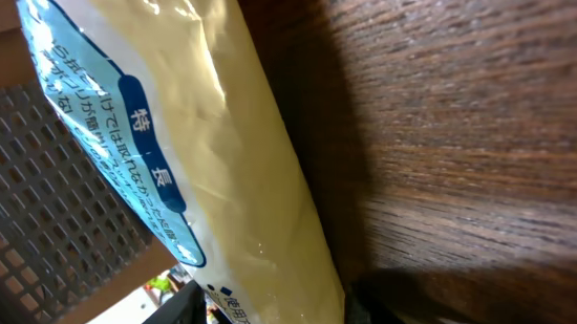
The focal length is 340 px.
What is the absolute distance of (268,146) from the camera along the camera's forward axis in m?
0.065

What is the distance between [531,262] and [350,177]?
33mm

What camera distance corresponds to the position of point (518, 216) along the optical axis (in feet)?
0.147

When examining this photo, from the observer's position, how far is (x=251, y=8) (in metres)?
0.067

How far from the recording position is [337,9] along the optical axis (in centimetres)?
5.1

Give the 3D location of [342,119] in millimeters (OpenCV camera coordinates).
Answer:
(10, -8, 63)

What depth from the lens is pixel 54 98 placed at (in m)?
0.064

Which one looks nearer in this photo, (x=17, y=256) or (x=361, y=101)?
(x=361, y=101)

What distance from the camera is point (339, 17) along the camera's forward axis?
5.1 centimetres

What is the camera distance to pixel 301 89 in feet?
0.222

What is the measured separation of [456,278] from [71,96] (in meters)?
0.078

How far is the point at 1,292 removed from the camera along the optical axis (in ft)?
1.589

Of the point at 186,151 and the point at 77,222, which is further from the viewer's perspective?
the point at 77,222

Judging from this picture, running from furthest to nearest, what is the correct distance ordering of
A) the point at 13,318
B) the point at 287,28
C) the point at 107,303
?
the point at 107,303 > the point at 13,318 > the point at 287,28

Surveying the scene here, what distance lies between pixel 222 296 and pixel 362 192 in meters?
0.040

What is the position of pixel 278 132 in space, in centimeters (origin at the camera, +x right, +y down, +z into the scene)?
(-0.2, -0.6, 6.7)

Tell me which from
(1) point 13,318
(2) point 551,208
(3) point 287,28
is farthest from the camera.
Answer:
(1) point 13,318

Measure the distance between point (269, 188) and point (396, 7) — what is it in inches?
1.51

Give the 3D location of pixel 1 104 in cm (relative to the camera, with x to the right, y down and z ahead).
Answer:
(-42.9, -8.6, 49.1)

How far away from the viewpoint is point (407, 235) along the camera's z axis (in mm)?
65

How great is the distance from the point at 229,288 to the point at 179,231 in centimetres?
1.8

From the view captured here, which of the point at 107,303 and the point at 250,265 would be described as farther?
the point at 107,303

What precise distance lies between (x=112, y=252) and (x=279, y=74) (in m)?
0.623
